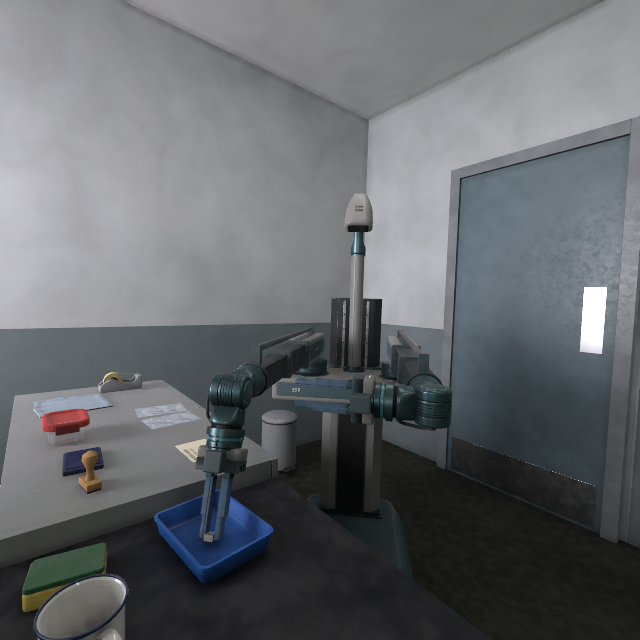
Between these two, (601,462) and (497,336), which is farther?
(497,336)

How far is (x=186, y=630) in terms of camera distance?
1.509ft

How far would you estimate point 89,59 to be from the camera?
1899mm

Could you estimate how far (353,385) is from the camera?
0.639 m

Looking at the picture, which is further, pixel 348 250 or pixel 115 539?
pixel 348 250

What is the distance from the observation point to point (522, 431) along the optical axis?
2181 millimetres

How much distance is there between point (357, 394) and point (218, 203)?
2.113 meters

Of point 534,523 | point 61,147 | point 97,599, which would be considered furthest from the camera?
point 534,523

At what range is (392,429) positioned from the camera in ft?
9.904

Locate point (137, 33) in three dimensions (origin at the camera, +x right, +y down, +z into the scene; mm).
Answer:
(-1032, -1620, 2030)

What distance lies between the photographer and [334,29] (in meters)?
2.139

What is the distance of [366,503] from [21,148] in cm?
233.4

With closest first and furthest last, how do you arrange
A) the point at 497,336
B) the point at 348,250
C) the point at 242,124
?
the point at 497,336 → the point at 242,124 → the point at 348,250

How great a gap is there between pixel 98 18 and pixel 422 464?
11.094 feet

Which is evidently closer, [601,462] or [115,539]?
[115,539]

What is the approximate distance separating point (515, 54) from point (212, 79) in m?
1.909

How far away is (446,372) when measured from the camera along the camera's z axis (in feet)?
8.383

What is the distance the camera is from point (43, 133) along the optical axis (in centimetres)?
180.0

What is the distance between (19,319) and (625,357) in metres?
3.019

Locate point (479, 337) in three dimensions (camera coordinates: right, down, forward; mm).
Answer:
(1060, 116, 2384)

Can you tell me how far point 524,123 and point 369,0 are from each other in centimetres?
114.0

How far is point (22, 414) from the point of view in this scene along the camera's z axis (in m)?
1.130

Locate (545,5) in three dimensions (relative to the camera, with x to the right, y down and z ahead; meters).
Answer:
(1.208, -1.685, 1.923)
